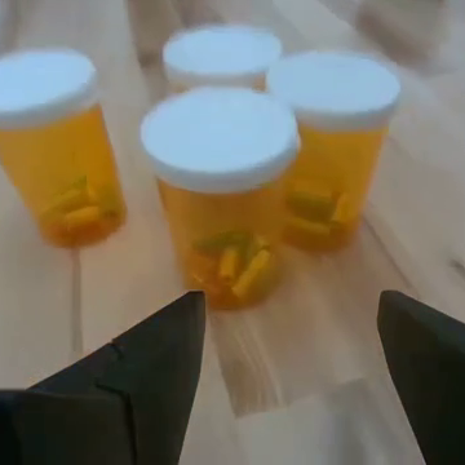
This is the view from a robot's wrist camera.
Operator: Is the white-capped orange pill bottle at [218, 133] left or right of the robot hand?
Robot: Left, I think.
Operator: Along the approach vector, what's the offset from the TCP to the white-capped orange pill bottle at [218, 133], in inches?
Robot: 1 in forward.
